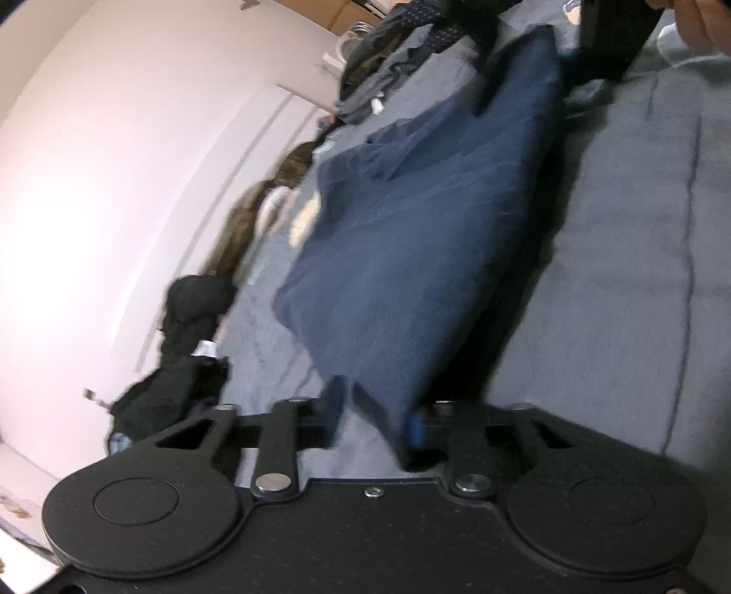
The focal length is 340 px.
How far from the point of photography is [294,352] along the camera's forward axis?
1.144 ft

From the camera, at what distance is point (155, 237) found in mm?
1468

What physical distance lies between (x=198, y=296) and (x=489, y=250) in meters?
1.31

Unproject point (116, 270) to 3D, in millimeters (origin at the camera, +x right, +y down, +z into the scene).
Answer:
(-1348, -167, 1411)

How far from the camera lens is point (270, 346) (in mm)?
443

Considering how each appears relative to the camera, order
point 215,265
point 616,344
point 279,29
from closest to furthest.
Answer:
point 616,344
point 215,265
point 279,29

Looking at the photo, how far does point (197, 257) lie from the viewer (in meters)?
1.53

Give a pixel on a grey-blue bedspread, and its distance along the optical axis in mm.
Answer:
(640, 273), 88 mm

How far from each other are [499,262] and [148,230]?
1827 mm

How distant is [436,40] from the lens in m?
0.45

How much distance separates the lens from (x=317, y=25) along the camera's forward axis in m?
1.59

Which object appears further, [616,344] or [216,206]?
[216,206]

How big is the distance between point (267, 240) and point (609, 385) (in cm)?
128.4

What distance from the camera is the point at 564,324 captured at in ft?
0.36

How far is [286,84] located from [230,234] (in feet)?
3.27

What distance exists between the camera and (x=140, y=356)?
1485mm

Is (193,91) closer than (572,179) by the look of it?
No

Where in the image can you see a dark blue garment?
[411, 238]

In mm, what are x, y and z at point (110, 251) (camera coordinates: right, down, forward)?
(-1385, -265, 1384)
